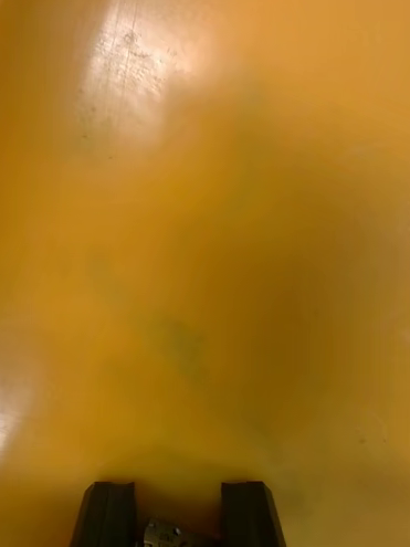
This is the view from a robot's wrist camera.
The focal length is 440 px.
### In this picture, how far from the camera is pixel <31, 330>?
It's 86 mm away.

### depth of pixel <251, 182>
Somewhere near 81 mm.

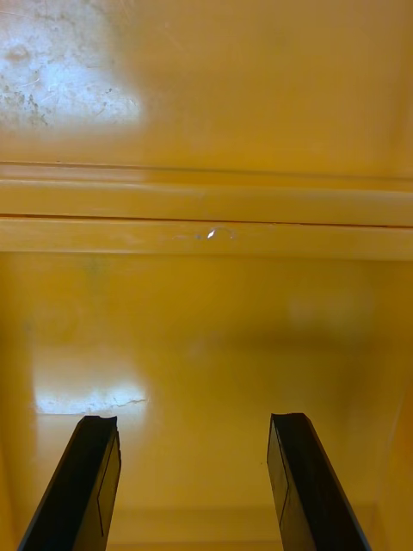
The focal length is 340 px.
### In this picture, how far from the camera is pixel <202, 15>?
It's 178 mm away.

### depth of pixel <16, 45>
Somewhere near 179 mm.

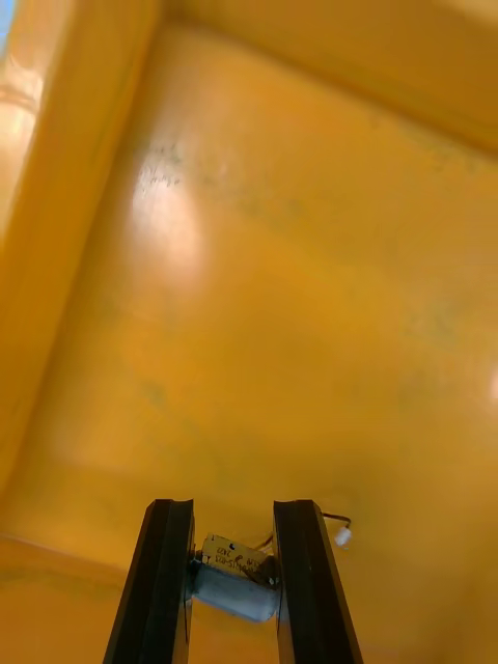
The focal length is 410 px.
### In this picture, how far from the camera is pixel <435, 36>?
It's 151 mm away.

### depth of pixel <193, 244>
Somewhere near 196 mm.

